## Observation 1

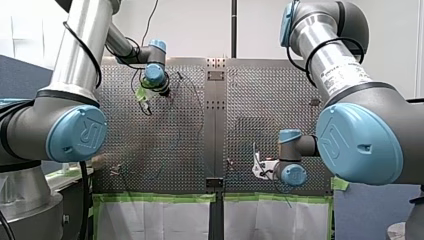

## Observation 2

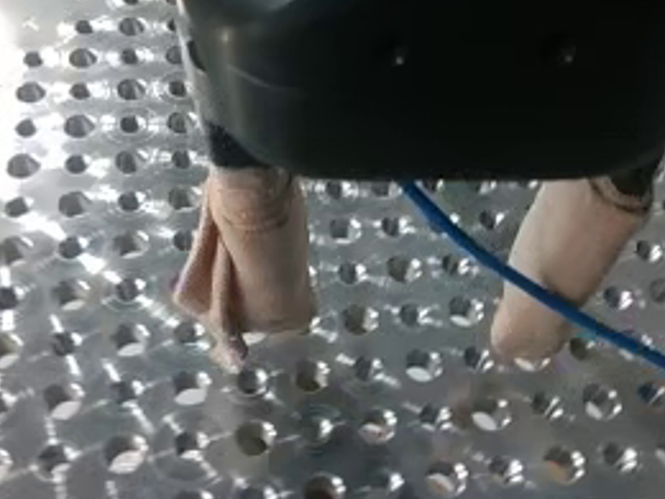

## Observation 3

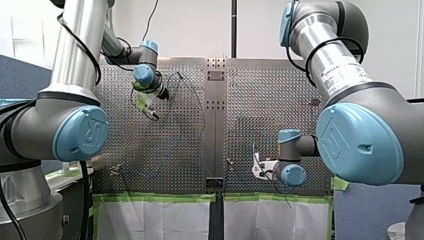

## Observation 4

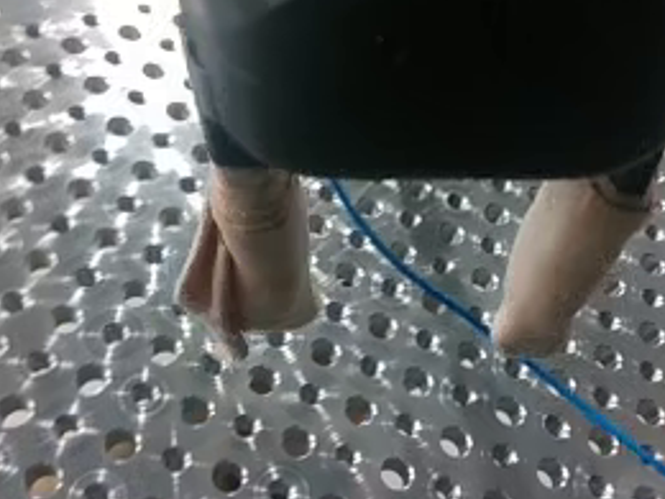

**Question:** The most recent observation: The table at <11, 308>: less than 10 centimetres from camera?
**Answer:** No.

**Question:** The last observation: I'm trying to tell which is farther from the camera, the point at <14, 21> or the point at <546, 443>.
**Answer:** The point at <14, 21>.

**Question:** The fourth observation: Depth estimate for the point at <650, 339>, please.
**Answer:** 24.9 centimetres.

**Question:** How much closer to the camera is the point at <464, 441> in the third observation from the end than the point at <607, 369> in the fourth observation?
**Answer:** 5.6 centimetres.

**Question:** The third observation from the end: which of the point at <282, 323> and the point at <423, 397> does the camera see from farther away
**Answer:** The point at <423, 397>.

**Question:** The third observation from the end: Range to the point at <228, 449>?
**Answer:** 17.7 centimetres.

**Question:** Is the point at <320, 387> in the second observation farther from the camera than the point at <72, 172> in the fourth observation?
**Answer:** No.

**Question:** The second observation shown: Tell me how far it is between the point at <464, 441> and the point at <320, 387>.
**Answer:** 3.6 centimetres.

